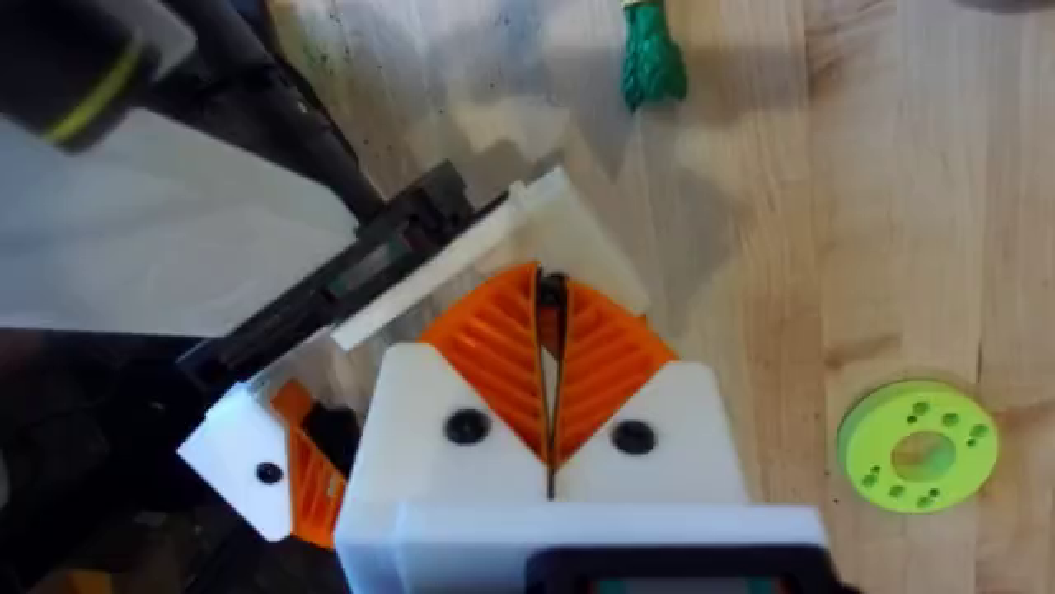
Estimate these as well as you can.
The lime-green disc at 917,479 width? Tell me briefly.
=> Around 0.089 m, I'd say.
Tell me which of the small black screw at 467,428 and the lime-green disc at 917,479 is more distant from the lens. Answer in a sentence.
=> The lime-green disc is deeper.
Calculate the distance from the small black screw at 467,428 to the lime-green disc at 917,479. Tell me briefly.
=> About 0.368 m, straight-line.
